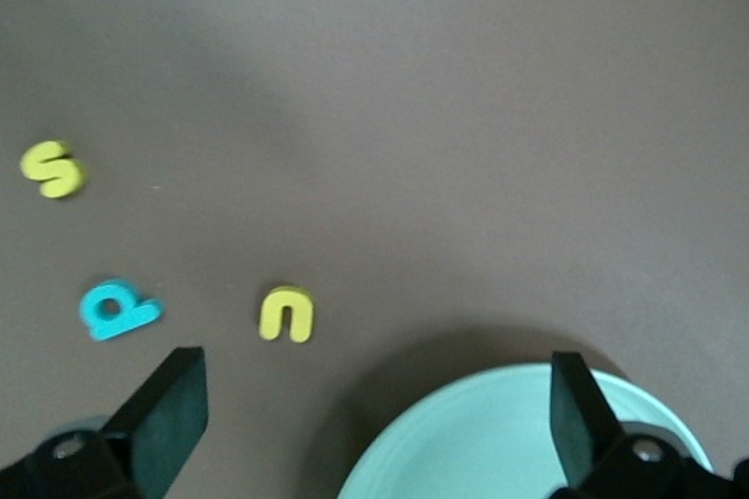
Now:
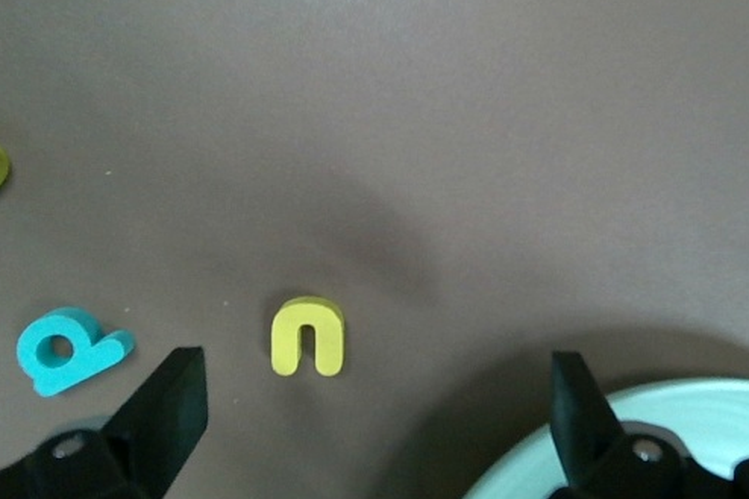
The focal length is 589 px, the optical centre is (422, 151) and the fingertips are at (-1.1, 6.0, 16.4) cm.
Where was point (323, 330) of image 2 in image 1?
[298, 311]
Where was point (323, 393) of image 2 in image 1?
[293, 355]
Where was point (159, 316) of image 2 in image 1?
[183, 291]
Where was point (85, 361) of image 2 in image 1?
[128, 318]
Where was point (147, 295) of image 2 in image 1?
[176, 275]
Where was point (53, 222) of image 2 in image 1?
[114, 218]
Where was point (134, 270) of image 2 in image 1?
[169, 257]
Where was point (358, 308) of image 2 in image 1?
[325, 296]
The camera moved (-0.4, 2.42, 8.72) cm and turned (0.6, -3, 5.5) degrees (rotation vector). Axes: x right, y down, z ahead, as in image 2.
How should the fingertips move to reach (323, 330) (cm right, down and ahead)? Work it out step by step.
Match in image 1: (298, 311)
Lens distortion: small
With the camera's turn undone = (298, 311) rotated by (-0.6, 3, -5.5) degrees = (346, 326)
Disparity in x = 346 - 323 = 23 px
Pixels from centre = 346 - 422 = -76 px
Depth = (focal length * move right - pixels from centre * move ahead) / disparity = (589 * (-0.4) - (-76) * 8.72) / 23 = (-235.6 - (-662.72)) / 23 = 427.12 / 23 = 18.6 cm
Right of the camera = (x - centre x) * depth / focal length = (323 - 422) * 18.6 / 589 = -3.1 cm
Down from the camera = (y - centre y) * depth / focal length = (330 - 151) * 18.6 / 589 = 5.7 cm
From the fingertips = (right, down, depth) - fingertips = (-3.1, 5.7, 18.6) - (-1.1, 6.0, 16.4) = (-2.0, -0.3, 2.2) cm
Is that point where the fingertips would close? no
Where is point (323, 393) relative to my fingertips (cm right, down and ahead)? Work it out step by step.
Match in image 1: (293, 355)
Lens distortion: small
With the camera's turn undone = (293, 355) rotated by (-0.6, 3, -5.5) degrees = (345, 370)
Disparity in y = 370 - 393 = -23 px
Pixels from centre = 370 - 151 = 219 px
Depth = (focal length * move down - pixels from centre * move ahead) / disparity = (589 * 2.42 - 219 * 8.72) / (-23) = (1425.38 - 1909.68) / (-23) = -484.3 / (-23) = 21.1 cm
Right of the camera = (x - centre x) * depth / focal length = (323 - 422) * 21.1 / 589 = -3.5 cm
Down from the camera = (y - centre y) * depth / focal length = (393 - 151) * 21.1 / 589 = 8.7 cm
From the fingertips = (right, down, depth) - fingertips = (-3.5, 8.7, 21.1) - (-1.1, 6.0, 16.4) = (-2.4, 2.7, 4.7) cm
Is that point where the fingertips would close? no
